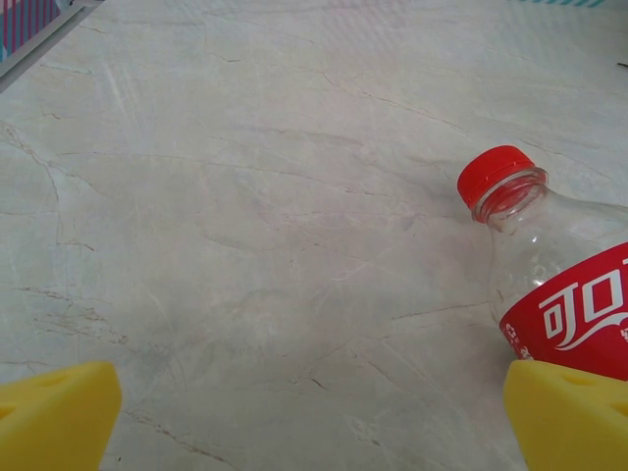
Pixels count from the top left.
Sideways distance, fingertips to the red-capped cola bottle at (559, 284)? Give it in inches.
Relative to the jaws, the side-to-side position of the red-capped cola bottle at (559, 284) is 3 inches to the right.
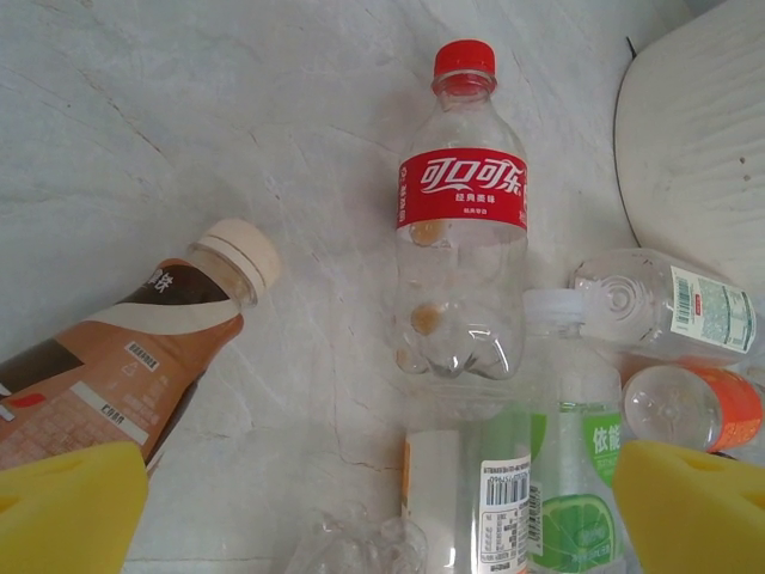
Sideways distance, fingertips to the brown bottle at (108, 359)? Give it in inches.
Relative to the jaws, the side-to-side position of the brown bottle at (108, 359) is 3 inches to the left.
